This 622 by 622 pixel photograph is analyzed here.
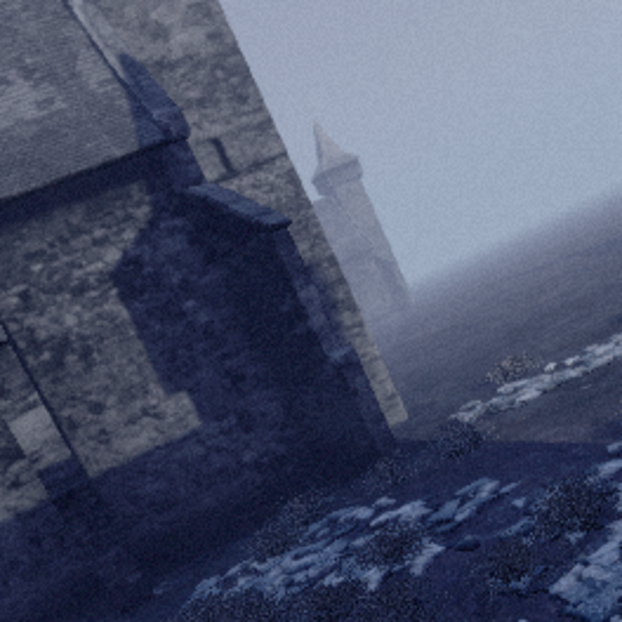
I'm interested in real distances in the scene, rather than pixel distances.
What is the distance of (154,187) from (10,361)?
4.12 metres

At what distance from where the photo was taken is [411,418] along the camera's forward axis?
58.9 feet

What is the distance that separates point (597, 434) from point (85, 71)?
11546 mm

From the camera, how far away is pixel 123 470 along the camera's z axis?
46.0 feet

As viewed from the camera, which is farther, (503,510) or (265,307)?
(265,307)

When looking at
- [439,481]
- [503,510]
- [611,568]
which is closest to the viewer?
[611,568]

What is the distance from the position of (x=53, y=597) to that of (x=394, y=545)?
767 centimetres

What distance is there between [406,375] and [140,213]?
45.0 ft

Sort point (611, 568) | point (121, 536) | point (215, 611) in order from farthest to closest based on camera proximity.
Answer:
point (121, 536), point (215, 611), point (611, 568)

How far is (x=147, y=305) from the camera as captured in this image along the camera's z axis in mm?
14587

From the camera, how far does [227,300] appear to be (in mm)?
14954

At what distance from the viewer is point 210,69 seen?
18.0 m

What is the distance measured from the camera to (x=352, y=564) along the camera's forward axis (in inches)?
347

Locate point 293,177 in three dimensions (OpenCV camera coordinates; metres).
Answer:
(-0.26, -2.74, 18.16)

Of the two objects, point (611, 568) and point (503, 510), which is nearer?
point (611, 568)

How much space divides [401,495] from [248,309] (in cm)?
492

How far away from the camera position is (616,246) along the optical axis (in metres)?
38.1

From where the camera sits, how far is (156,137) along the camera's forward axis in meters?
14.6

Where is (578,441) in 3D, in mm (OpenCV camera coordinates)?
(3783, 1839, 10131)

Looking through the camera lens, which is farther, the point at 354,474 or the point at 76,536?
the point at 354,474

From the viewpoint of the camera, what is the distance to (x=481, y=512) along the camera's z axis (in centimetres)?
915

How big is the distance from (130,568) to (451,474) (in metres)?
5.67

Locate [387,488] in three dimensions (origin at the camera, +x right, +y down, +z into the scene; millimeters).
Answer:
(1314, 3062, 12512)
